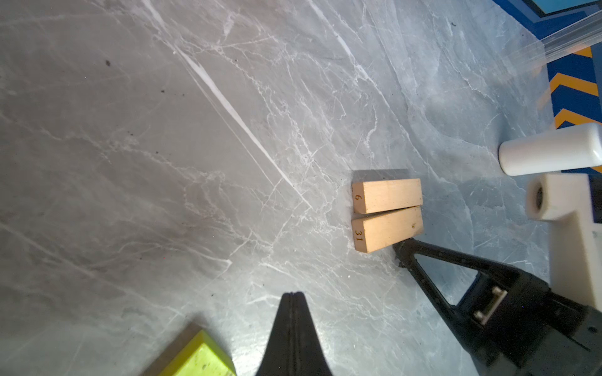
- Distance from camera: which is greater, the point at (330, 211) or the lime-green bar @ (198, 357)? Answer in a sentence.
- My answer is the point at (330, 211).
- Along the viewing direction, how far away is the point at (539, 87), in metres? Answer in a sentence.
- It's 0.42 m away.
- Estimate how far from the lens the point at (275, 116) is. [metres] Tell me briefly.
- Around 0.16 m.
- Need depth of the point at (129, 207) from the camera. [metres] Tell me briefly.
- Close to 0.12 m.
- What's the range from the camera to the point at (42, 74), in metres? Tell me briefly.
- Depth: 0.11 m.
